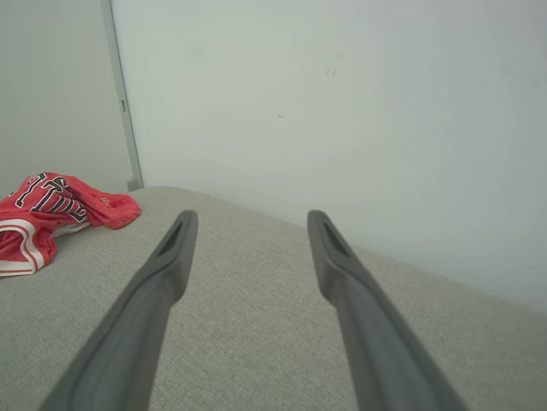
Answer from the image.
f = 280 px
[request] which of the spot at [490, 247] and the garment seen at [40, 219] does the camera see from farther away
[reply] The spot at [490, 247]
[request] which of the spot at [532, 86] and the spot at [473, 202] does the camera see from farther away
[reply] The spot at [473, 202]
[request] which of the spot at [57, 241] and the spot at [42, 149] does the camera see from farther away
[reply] The spot at [42, 149]
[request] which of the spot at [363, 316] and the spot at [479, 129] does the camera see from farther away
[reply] The spot at [479, 129]
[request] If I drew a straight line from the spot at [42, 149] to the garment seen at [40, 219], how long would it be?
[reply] About 52.1 centimeters
